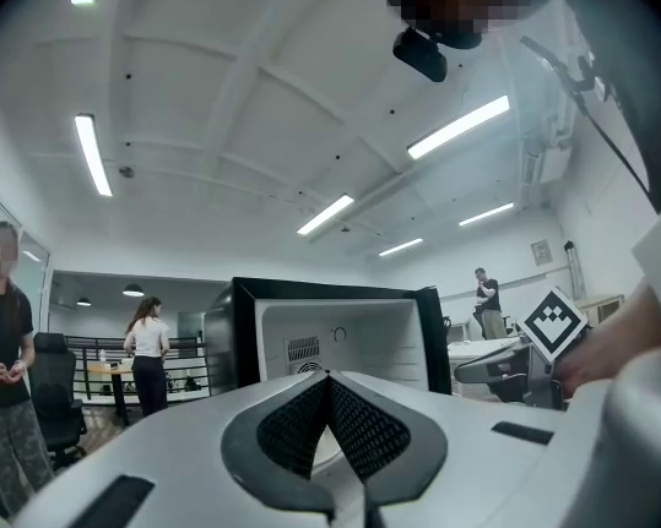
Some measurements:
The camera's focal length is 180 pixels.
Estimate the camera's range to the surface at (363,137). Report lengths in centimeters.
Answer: 246.8
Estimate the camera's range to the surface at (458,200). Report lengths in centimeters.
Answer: 372.8
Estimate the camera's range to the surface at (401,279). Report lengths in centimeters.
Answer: 563.3
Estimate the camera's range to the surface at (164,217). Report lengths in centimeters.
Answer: 268.0
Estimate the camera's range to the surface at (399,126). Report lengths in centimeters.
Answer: 229.1
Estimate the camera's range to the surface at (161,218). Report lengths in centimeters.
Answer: 262.7
